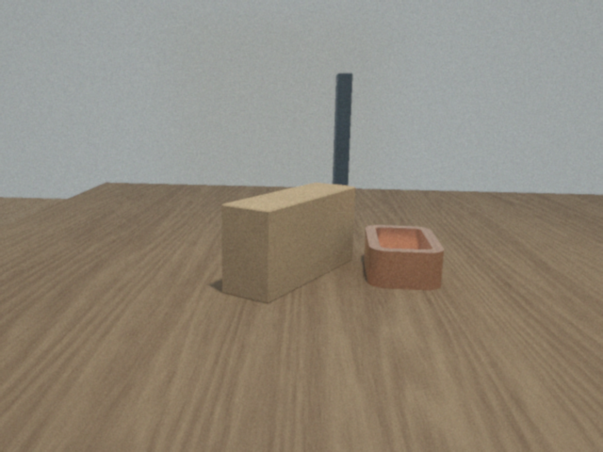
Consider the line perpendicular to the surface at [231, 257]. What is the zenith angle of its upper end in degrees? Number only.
90

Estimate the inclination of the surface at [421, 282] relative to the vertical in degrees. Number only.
0

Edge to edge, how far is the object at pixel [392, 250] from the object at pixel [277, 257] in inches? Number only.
0.4

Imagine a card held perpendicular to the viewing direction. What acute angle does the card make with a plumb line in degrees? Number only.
13

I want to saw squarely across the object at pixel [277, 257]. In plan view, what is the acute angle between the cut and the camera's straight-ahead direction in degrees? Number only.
59

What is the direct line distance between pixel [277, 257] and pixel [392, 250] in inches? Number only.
3.3

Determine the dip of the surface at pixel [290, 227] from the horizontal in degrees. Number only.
90

